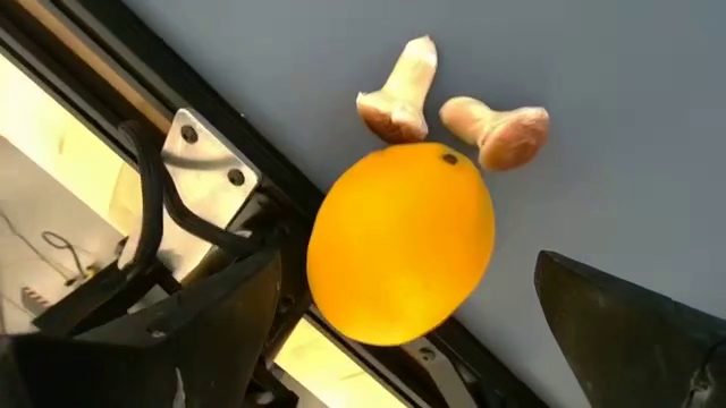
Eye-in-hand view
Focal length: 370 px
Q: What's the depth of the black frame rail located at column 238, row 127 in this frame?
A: 194 millimetres.
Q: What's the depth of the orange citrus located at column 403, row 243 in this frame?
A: 117 millimetres.
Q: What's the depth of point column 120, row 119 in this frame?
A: 216 millimetres.
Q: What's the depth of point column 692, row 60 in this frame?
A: 119 millimetres.
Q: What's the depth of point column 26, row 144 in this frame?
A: 277 millimetres.
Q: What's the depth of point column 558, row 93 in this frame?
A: 138 millimetres.
